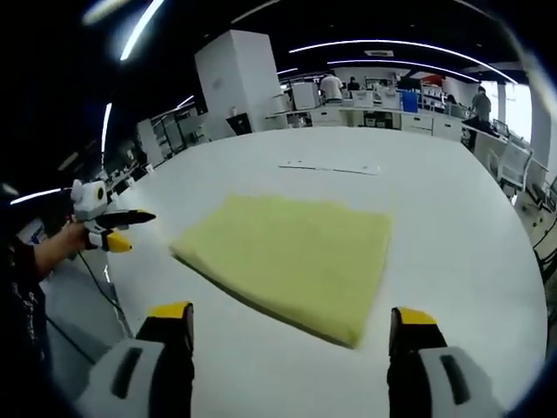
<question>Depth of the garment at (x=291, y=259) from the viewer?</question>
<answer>Its depth is about 26.1 centimeters.</answer>
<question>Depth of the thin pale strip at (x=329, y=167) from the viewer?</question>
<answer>Its depth is about 48.8 centimeters.</answer>
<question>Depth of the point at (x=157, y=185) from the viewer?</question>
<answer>Its depth is about 82.0 centimeters.</answer>
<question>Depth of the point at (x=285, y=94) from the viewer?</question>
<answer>Its depth is about 221.5 centimeters.</answer>
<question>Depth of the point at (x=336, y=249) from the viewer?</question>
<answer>Its depth is about 25.6 centimeters.</answer>
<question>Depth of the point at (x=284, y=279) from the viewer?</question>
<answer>Its depth is about 23.6 centimeters.</answer>
